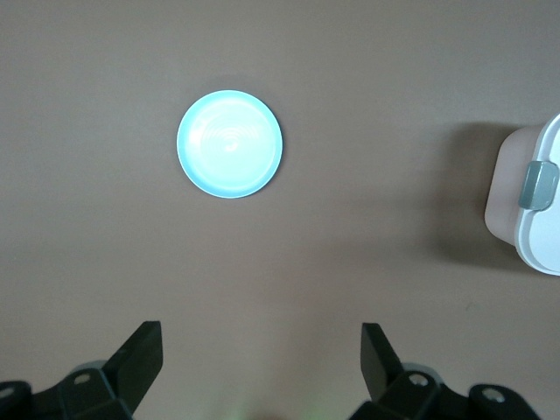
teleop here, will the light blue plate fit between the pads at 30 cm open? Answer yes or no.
Yes.
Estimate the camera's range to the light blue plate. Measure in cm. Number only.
59.9
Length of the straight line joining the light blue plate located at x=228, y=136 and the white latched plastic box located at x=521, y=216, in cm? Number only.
46.8
